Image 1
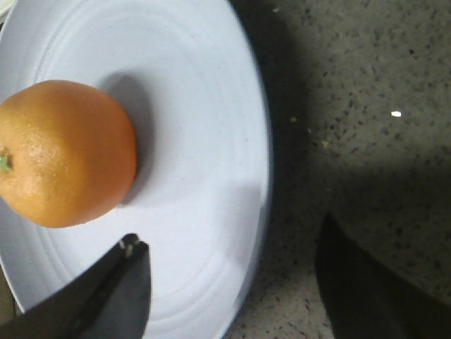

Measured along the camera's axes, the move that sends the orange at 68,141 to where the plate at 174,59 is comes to 4.2 cm to the right, 4.2 cm up and 2.3 cm forward.
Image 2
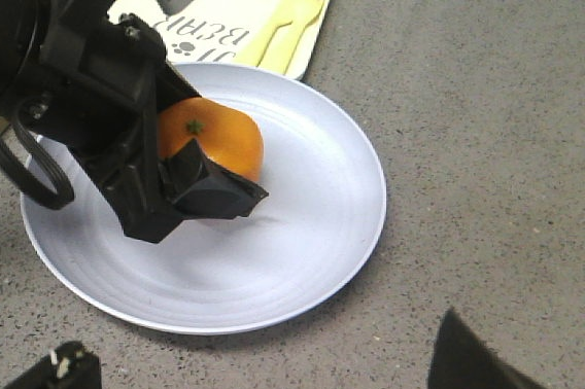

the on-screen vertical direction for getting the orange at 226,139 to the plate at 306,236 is down
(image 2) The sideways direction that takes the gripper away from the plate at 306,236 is left.
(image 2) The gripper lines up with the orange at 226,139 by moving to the left.
